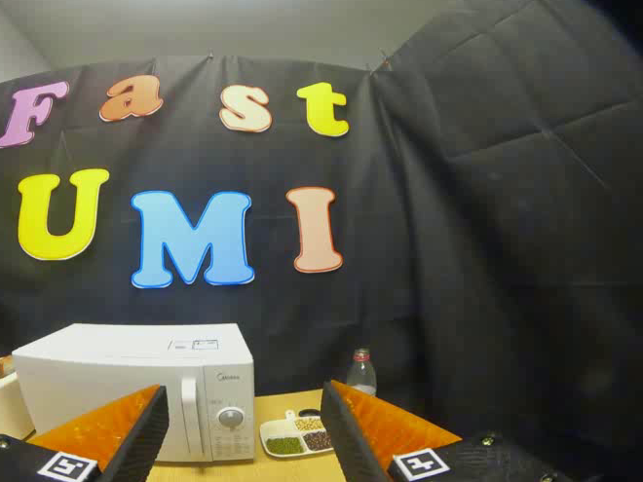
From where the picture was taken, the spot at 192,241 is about 0.82m away.
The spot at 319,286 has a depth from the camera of 0.91m.
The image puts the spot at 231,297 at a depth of 0.84m.
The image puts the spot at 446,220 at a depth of 0.80m.
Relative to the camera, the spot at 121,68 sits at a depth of 0.85m.
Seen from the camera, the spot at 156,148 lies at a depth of 0.84m.
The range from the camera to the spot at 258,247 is 0.88m.
